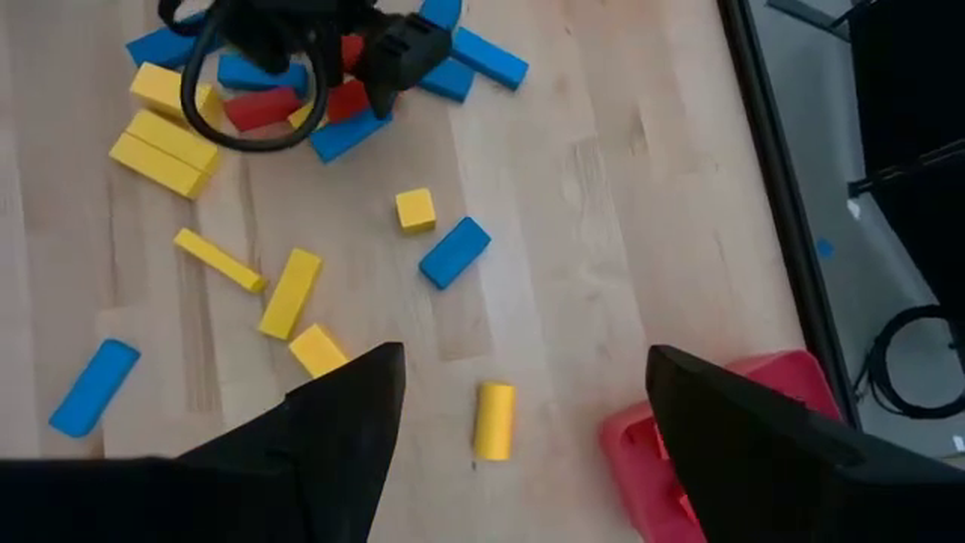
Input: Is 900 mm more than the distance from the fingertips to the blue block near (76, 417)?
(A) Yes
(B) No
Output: A
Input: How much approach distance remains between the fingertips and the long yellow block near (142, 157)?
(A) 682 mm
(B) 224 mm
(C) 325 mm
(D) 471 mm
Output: C
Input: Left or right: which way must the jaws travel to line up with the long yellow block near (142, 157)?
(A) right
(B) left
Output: B
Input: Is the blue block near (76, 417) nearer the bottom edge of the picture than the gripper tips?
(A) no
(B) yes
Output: B
